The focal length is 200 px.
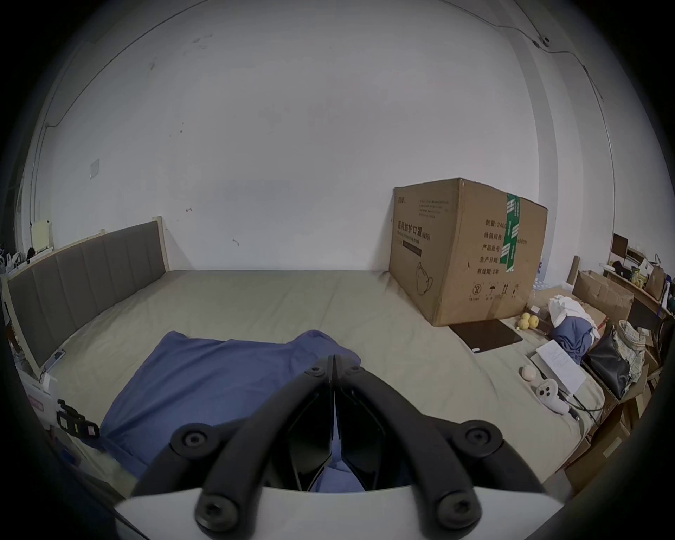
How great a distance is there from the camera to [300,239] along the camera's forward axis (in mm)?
1114

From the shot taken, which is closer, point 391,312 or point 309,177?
point 391,312

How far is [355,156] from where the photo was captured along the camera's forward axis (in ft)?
3.218

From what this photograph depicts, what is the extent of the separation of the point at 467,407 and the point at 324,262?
3.266ft

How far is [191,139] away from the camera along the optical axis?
84.1cm

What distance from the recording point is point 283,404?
6.2 centimetres

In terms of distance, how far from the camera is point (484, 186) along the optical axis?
0.478 metres

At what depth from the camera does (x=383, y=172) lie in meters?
1.018

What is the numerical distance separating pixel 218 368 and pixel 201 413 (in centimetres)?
14.1

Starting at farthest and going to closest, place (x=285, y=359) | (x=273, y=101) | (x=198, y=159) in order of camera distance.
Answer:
(x=198, y=159), (x=273, y=101), (x=285, y=359)

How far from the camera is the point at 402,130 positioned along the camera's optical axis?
932 mm

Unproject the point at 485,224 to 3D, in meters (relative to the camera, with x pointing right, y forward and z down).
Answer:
(0.471, 0.514, -0.148)

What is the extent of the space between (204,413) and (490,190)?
3.154ft

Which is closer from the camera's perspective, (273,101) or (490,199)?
(490,199)

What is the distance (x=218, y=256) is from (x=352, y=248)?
0.828 meters

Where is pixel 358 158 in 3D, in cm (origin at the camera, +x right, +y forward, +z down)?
(11.6, 98.5, -62.0)

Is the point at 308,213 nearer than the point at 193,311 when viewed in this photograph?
No

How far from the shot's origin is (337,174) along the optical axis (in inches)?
39.82

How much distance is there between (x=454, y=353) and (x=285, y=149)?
1.191 meters

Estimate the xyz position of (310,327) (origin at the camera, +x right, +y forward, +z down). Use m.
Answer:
(-0.087, 0.618, 0.181)

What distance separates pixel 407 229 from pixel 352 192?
37.6 cm

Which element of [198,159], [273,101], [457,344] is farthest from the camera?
[198,159]

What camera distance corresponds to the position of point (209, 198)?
989 mm
